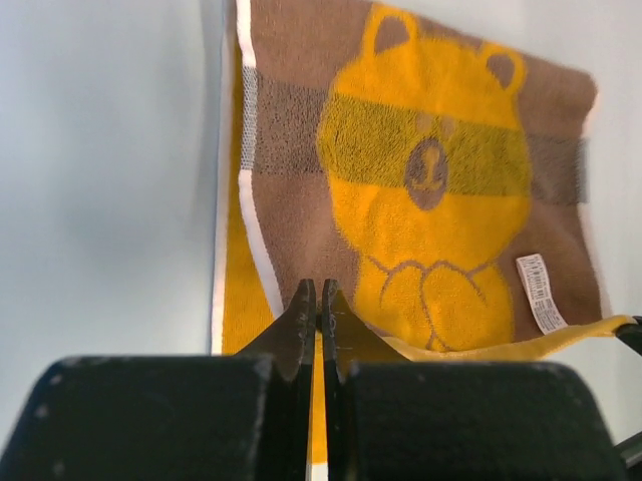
If I drew a straight line from pixel (243, 105) to pixel (514, 103), how long would it be (cm)? Round it. Digits only. 18
Who's closer to the camera, pixel (370, 153) or pixel (485, 201)? pixel (370, 153)
Tell me the distance from the camera to pixel (243, 105). (in cm) Round it. Digits only. 20
Checking: how far is pixel (514, 103) from my camera right now (cm)? Round it. Digits only. 26
What depth would a depth sensor at the camera report for pixel (196, 305) (cm)? Round it. Digits only. 21
Give me the depth of pixel (576, 217). (in cm) Round it. Digits only. 30
